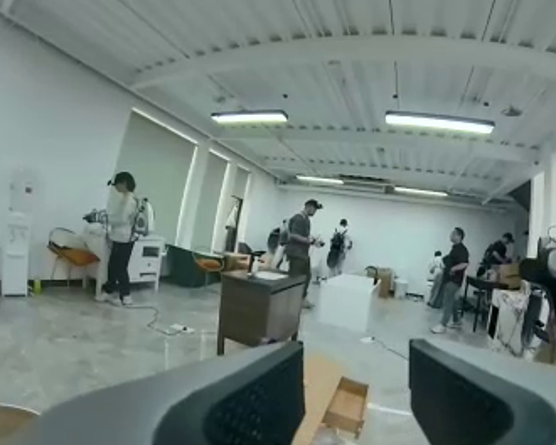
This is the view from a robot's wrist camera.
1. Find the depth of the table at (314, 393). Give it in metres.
1.031 m.
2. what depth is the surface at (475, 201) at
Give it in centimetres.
388.2 cm.
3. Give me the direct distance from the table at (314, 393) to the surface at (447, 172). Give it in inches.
178.0 in.
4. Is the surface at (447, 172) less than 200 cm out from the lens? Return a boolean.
False
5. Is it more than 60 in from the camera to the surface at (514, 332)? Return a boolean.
True
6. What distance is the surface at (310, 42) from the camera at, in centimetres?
189.4 cm.
